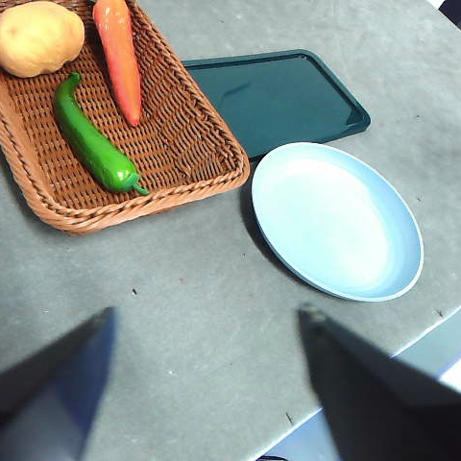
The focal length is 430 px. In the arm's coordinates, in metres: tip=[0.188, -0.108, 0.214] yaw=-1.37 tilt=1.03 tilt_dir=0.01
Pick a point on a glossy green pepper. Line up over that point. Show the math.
Glossy green pepper: pixel (91, 142)
Where the gripper would land: (118, 451)
Offset right in the image ≈ -0.057 m
Offset up in the image ≈ 0.230 m
Image right, in the arm's axes = (cos(yaw), sin(yaw)) = (cos(-1.37), sin(-1.37)) = (0.199, -0.980)
Image up, in the arm's axes = (-sin(yaw), cos(yaw)) = (0.980, 0.199)
Move = offset right × image right + offset up × image up = -0.057 × (0.199, -0.980) + 0.230 × (0.980, 0.199) = (0.214, 0.102) m
Target = tip + move = (0.188, -0.108) + (0.214, 0.102) = (0.402, -0.006) m
Distance to move = √(0.214² + 0.102²) = 0.237 m
Lined up before the move (within 0.02 m)? 0.237 ≥ 0.02, so no
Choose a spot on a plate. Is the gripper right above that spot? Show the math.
Plate: pixel (336, 218)
Where the gripper would land: (118, 451)
Offset right in the image ≈ 0.212 m
Offset up in the image ≈ 0.245 m
Image right, in the arm's axes = (cos(yaw), sin(yaw)) = (cos(-1.37), sin(-1.37)) = (0.199, -0.980)
Image up, in the arm's axes = (-sin(yaw), cos(yaw)) = (0.980, 0.199)
Move = offset right × image right + offset up × image up = 0.212 × (0.199, -0.980) + 0.245 × (0.980, 0.199) = (0.282, -0.159) m
Target = tip + move = (0.188, -0.108) + (0.282, -0.159) = (0.470, -0.267) m
Distance to move = √(0.282² + (-0.159)²) = 0.324 m
Lined up (within 0.02 m)? 0.324 ≥ 0.02, so no
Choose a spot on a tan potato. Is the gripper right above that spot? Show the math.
Tan potato: pixel (36, 37)
Where the gripper would land: (118, 451)
Offset right in the image ≈ -0.121 m
Offset up in the image ≈ 0.321 m
Image right, in the arm's axes = (cos(yaw), sin(yaw)) = (cos(-1.37), sin(-1.37)) = (0.199, -0.980)
Image up, in the arm's axes = (-sin(yaw), cos(yaw)) = (0.980, 0.199)
Move = offset right × image right + offset up × image up = -0.121 × (0.199, -0.980) + 0.321 × (0.980, 0.199) = (0.291, 0.182) m
Target = tip + move = (0.188, -0.108) + (0.291, 0.182) = (0.479, 0.074) m
Distance to move = √(0.291² + 0.182²) = 0.343 m
Lined up (within 0.02 m)? 0.343 ≥ 0.02, so no
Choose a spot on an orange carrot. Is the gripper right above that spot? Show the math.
Orange carrot: pixel (120, 57)
Where the gripper would land: (118, 451)
Offset right in the image ≈ -0.047 m
Offset up in the image ≈ 0.345 m
Image right, in the arm's axes = (cos(yaw), sin(yaw)) = (cos(-1.37), sin(-1.37)) = (0.199, -0.980)
Image up, in the arm's axes = (-sin(yaw), cos(yaw)) = (0.980, 0.199)
Move = offset right × image right + offset up × image up = -0.047 × (0.199, -0.980) + 0.345 × (0.980, 0.199) = (0.329, 0.115) m
Target = tip + move = (0.188, -0.108) + (0.329, 0.115) = (0.517, 0.007) m
Distance to move = √(0.329² + 0.115²) = 0.349 m
Lined up (within 0.02 m)? 0.349 ≥ 0.02, so no
